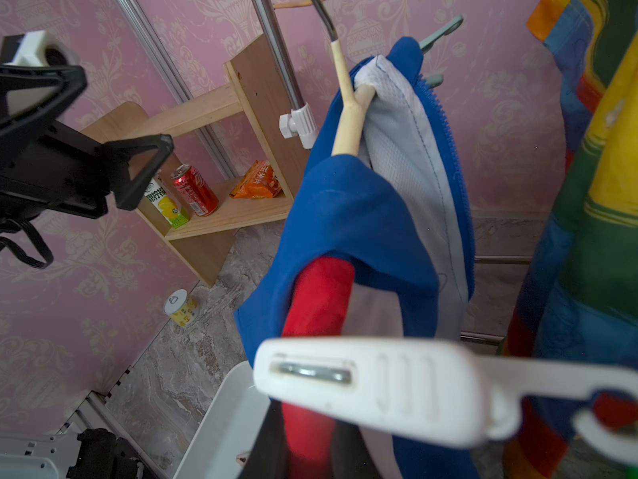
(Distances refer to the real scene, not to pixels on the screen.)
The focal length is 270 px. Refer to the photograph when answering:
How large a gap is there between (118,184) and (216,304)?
0.564m

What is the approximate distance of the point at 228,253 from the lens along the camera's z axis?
89.8 cm

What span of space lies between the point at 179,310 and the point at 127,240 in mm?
245

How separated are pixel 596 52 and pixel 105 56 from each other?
933 mm

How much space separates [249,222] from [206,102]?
9.47 inches

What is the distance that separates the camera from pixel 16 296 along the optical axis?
0.561 metres

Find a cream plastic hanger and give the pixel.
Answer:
(353,120)

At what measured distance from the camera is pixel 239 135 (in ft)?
2.760

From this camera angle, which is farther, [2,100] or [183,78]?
[183,78]

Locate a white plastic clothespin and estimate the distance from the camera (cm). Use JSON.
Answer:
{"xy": [377, 384], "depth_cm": 5.7}

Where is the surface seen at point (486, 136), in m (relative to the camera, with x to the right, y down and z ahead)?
(0.341, -0.196, 0.565)

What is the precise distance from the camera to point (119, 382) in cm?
68.8

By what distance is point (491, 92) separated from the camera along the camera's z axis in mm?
509

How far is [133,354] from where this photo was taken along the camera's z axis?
2.561 ft

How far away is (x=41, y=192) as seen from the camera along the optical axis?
189mm

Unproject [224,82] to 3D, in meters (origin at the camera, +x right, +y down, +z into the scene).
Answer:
(-0.271, -0.419, 0.746)

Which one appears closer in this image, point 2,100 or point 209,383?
point 2,100

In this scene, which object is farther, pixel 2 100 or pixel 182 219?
pixel 182 219

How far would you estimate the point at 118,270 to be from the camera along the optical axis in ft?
2.382
